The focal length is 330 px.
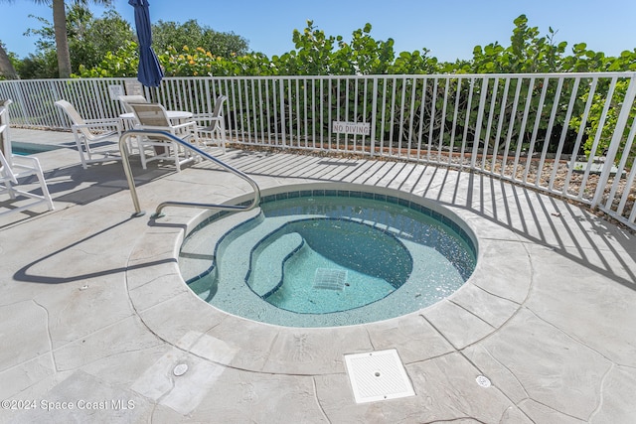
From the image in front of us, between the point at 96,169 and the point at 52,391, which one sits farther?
the point at 96,169

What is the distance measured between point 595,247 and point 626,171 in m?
2.62

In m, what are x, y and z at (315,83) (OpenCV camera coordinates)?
(-0.05, -2.46, 6.38)

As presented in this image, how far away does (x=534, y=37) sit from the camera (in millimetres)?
5137

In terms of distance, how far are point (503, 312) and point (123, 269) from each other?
2493 mm

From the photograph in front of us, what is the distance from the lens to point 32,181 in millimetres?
4320

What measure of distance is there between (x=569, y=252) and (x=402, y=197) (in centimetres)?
170

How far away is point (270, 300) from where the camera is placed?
246cm

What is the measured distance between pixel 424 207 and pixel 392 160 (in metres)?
1.79

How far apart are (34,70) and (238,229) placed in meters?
22.8

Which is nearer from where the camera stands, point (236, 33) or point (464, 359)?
point (464, 359)

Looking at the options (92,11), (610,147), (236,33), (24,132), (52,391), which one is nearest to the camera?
(52,391)

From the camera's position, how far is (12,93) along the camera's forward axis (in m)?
9.27

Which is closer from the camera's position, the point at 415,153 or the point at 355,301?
the point at 355,301

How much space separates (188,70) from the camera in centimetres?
746

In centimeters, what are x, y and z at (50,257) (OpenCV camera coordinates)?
(-204, 35, 254)

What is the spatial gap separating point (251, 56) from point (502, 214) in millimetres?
5845

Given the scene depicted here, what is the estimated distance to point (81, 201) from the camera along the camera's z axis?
3.64 m

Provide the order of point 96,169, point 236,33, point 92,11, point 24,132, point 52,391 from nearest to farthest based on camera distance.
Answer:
point 52,391
point 96,169
point 24,132
point 92,11
point 236,33

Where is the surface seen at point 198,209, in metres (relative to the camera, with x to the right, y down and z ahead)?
(-1.21, -0.03, 3.37)

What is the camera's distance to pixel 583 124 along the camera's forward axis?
319 centimetres

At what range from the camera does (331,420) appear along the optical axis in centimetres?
133

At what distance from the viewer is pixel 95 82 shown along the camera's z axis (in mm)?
7969
